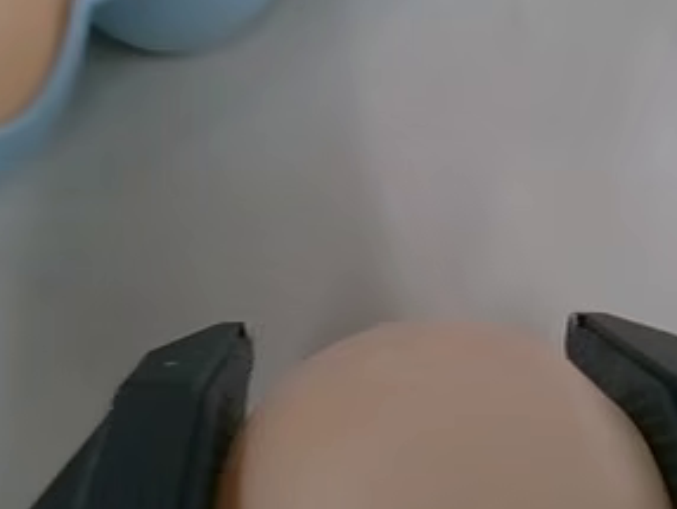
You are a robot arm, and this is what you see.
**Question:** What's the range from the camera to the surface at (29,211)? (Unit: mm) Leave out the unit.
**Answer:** 134

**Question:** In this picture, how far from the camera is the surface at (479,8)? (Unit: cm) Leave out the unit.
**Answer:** 16.9

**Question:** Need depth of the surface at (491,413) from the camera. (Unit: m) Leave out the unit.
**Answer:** 0.070

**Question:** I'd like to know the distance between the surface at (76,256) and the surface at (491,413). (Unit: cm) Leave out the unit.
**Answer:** 7.6

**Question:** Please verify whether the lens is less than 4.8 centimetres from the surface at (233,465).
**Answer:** no

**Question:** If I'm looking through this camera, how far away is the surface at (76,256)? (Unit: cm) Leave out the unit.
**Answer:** 12.9

